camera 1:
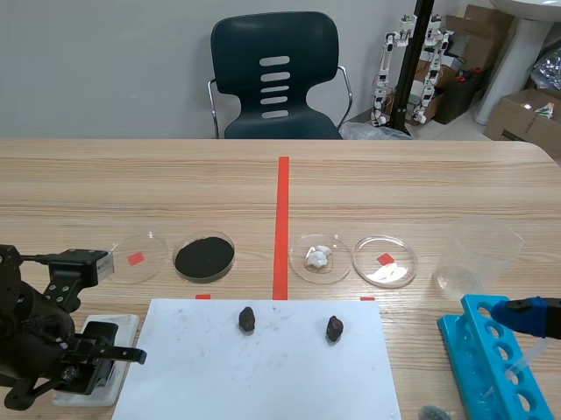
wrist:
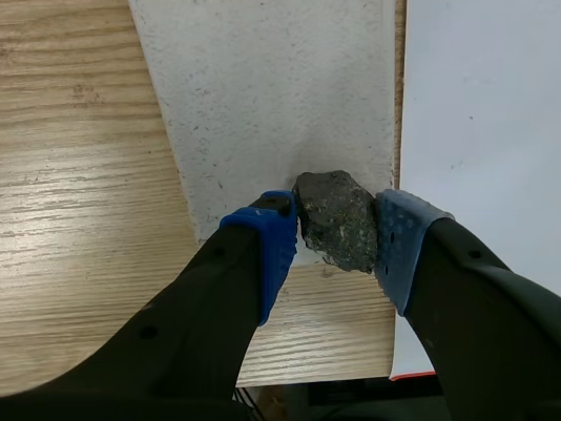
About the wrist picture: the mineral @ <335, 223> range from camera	12.0cm
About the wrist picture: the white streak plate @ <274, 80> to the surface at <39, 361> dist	15.5cm
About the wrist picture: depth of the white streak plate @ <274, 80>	10.0cm
